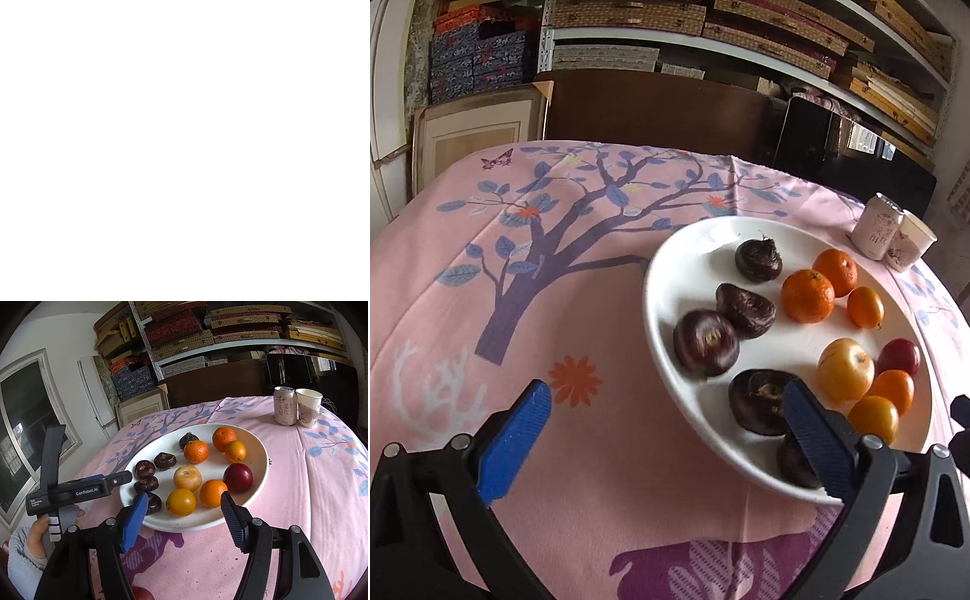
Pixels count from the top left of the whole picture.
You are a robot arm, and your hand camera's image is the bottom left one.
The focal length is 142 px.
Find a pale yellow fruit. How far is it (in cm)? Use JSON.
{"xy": [187, 478], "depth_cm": 19.3}
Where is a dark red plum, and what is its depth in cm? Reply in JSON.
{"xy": [238, 477], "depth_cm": 16.7}
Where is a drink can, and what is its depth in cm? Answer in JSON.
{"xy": [285, 405], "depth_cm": 25.2}
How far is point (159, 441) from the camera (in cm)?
32.7
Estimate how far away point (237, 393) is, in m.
0.963
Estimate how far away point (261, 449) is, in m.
0.202
